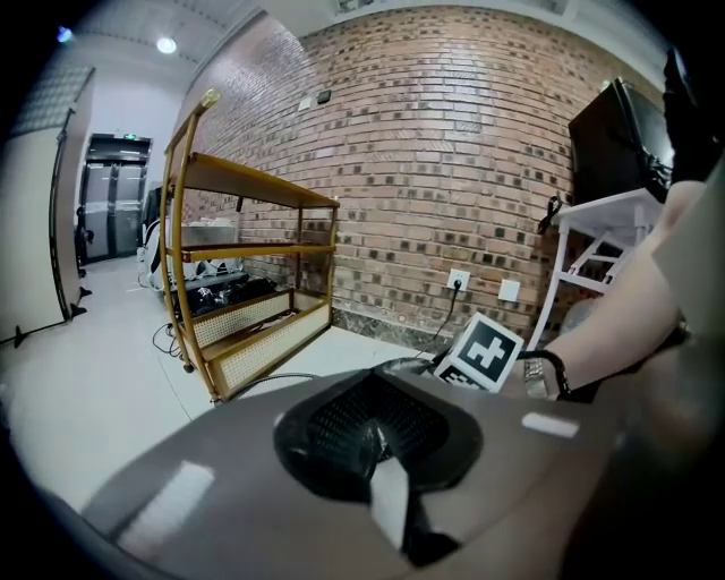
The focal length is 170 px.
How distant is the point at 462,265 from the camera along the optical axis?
69.7 cm

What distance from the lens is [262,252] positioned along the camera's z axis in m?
0.448

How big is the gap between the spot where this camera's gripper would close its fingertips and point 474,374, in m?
0.121

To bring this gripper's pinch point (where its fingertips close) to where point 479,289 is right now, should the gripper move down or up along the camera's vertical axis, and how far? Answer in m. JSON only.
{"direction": "up", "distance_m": 0.042}

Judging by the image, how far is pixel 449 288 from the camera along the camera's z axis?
73.9cm

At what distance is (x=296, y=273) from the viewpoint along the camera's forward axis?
0.966 m

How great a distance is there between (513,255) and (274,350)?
104.1 cm

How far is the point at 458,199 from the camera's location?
643 millimetres

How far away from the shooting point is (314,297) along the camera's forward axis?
3.078ft

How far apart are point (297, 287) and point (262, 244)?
34.9 cm

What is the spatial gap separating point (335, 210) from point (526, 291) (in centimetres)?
98.4

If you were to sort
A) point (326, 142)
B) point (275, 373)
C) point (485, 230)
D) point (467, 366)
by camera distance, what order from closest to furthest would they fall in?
1. point (467, 366)
2. point (275, 373)
3. point (485, 230)
4. point (326, 142)

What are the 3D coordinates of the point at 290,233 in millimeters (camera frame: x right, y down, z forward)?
(-475, -333, 995)

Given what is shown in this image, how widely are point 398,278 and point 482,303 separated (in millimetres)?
410

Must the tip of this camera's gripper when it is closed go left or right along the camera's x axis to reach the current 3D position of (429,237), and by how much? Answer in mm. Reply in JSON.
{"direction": "right", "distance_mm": 275}

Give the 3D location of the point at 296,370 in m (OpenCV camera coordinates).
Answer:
(-0.274, 0.328, 0.601)

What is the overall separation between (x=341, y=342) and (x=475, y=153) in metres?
1.092

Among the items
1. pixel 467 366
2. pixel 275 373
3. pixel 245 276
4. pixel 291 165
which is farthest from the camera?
pixel 245 276

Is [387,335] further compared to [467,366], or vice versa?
[387,335]

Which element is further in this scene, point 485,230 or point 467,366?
point 485,230

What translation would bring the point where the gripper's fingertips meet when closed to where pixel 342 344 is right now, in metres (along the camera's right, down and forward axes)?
(-0.127, 0.235, 0.711)

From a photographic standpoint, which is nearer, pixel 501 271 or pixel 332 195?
pixel 501 271

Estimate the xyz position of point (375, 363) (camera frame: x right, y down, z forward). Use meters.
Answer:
(0.039, 0.335, 0.714)

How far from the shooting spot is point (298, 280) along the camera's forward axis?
0.983 m

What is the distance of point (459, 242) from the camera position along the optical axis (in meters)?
0.682

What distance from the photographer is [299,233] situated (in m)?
0.910

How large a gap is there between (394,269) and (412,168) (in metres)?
0.482
